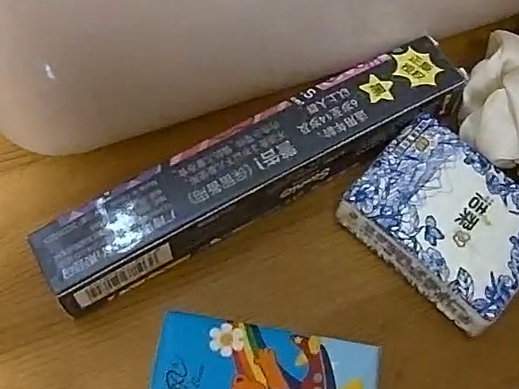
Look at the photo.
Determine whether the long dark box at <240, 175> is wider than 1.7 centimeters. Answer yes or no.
yes
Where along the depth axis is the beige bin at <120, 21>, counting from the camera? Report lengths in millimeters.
170
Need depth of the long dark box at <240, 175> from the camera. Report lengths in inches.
8.5
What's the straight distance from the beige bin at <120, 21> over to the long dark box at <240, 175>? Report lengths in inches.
2.6
